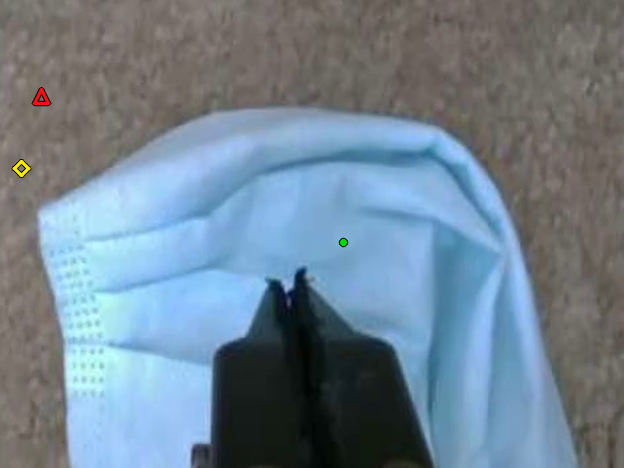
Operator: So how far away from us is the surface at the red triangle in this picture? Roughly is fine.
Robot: Approximately 15 centimeters
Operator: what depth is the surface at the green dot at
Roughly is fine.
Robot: Approximately 14 centimeters
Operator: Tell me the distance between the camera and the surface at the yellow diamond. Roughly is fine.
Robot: Approximately 15 centimeters
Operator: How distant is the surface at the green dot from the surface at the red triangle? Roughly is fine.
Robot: Approximately 8 centimeters
